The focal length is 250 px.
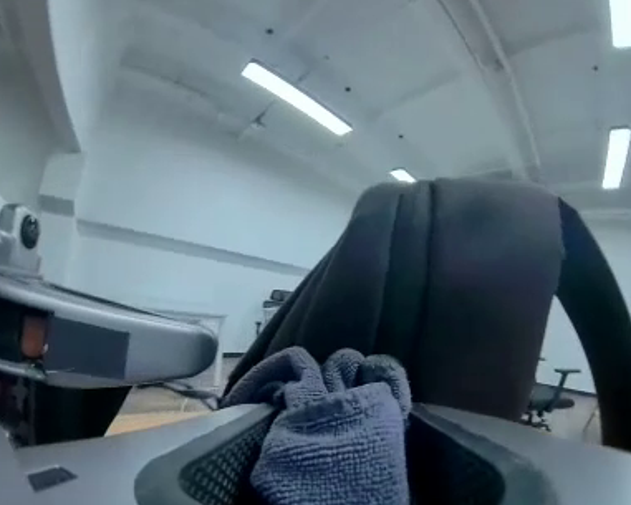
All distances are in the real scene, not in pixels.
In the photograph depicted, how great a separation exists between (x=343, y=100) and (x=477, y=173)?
2.559 metres

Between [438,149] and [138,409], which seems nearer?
[138,409]

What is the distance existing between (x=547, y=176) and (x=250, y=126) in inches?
175.40

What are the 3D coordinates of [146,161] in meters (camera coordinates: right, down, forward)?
(-2.024, -1.121, 2.708)

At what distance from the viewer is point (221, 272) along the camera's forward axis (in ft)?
10.909

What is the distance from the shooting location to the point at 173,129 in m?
2.887

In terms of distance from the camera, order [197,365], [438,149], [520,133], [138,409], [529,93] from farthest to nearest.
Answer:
[438,149], [520,133], [529,93], [138,409], [197,365]

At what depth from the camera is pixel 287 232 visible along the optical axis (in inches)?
154.61

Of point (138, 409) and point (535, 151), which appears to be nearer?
point (138, 409)

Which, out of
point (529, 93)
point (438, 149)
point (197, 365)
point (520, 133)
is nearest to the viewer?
point (197, 365)

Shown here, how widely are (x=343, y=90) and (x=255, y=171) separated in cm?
163.6

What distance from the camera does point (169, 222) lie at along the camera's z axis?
2912 millimetres

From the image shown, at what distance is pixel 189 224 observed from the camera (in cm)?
306.7

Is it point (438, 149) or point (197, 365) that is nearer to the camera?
point (197, 365)

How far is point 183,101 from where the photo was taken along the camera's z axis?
285.6 cm

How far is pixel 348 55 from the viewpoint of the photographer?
7.577ft

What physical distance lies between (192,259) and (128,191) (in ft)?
3.704

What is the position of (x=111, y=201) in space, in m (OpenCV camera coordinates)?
(-2.309, -0.629, 2.471)

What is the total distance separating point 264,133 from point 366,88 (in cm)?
145.0

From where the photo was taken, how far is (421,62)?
2.188 m

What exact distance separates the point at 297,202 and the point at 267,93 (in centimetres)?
167.9

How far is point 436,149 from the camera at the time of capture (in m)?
3.486

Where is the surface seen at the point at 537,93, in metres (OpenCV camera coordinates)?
(2.453, -1.925, 2.023)
